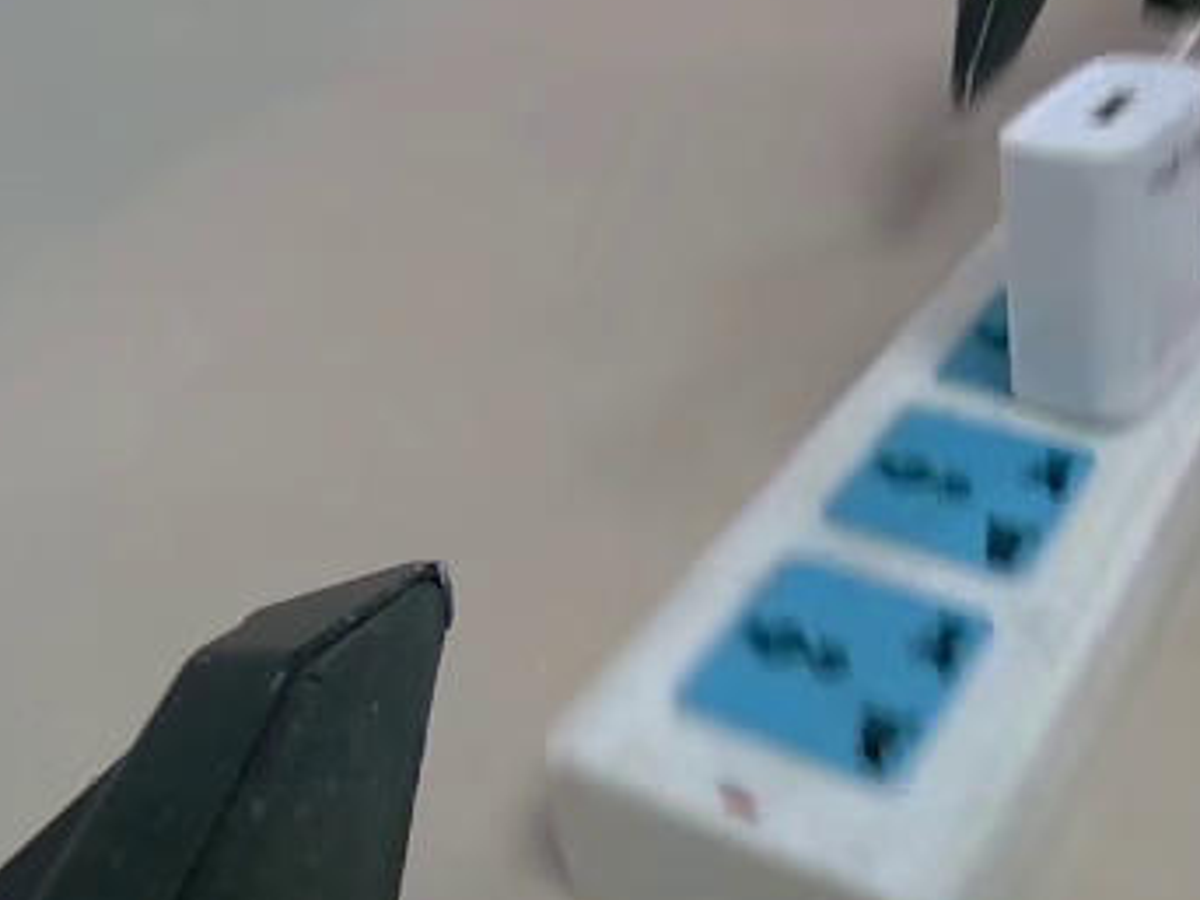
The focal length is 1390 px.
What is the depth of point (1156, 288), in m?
0.23
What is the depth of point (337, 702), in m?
0.08
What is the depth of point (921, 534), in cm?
21.8
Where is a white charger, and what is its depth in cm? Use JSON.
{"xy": [1107, 155], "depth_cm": 20.9}
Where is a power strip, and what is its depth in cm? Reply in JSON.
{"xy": [813, 768], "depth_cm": 18.3}
